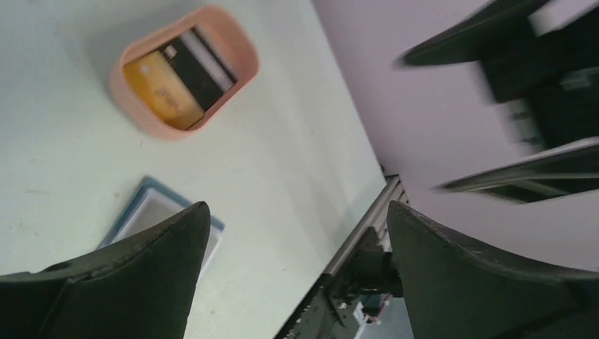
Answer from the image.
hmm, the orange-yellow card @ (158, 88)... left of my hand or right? left
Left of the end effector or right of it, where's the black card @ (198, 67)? left
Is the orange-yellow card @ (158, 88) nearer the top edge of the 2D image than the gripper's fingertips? yes
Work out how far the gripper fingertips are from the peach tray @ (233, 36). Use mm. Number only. 339
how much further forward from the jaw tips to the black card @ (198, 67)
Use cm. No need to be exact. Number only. 26
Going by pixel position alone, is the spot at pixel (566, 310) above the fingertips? no
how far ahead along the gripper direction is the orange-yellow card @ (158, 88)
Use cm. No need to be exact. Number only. 20
